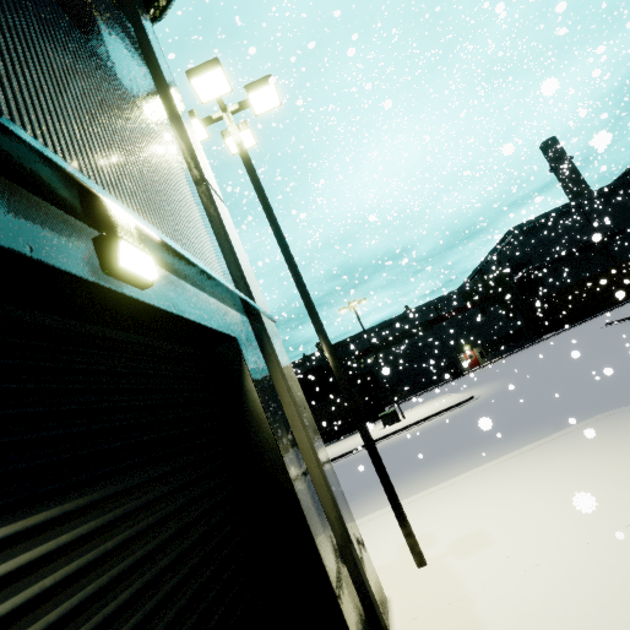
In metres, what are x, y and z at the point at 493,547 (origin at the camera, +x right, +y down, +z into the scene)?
(2.87, 3.74, 6.10)

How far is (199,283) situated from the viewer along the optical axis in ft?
14.3

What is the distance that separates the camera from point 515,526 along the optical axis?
6437 mm

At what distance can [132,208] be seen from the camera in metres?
3.70

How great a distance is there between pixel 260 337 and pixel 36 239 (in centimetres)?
409

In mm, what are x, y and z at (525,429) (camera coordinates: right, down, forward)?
(7211, 3928, 13002)

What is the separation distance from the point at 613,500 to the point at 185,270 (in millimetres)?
7066

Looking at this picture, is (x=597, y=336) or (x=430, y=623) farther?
(x=597, y=336)

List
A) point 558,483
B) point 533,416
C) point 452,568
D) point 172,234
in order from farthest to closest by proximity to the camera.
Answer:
point 533,416
point 558,483
point 452,568
point 172,234

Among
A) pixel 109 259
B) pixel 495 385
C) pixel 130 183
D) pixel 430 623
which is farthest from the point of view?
pixel 495 385

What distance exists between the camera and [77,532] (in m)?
2.04

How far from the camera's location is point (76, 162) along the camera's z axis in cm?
305

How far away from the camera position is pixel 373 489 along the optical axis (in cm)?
1419

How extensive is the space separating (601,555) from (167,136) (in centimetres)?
857

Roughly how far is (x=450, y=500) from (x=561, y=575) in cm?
432

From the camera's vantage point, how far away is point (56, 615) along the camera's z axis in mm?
1750

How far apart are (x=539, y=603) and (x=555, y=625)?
0.43m

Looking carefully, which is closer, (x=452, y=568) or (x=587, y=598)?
(x=587, y=598)

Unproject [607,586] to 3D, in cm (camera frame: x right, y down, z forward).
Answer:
(331, 307, 422)

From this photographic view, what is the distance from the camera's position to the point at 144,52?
7.48 metres

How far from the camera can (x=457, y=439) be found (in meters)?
16.1

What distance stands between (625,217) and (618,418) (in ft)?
195

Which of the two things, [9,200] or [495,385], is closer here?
[9,200]
